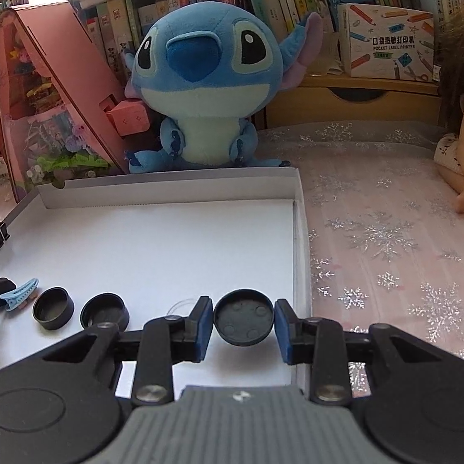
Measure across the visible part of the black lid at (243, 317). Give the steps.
Actual span ≈ 3.0 cm
Edge pixels: (243, 288), (243, 346)
Span in pixels = 346 - 288 = 58 px
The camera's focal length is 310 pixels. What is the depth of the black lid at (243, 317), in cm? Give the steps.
Distance from the camera = focal length · actual span / span in pixels = 310 · 3.0 / 58 = 16.0 cm
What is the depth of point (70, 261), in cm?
24.6
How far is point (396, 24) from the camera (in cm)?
27.8
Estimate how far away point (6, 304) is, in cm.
20.0
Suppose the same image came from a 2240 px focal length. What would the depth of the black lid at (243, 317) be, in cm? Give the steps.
Distance from the camera = focal length · actual span / span in pixels = 2240 · 3.0 / 58 = 115.9 cm
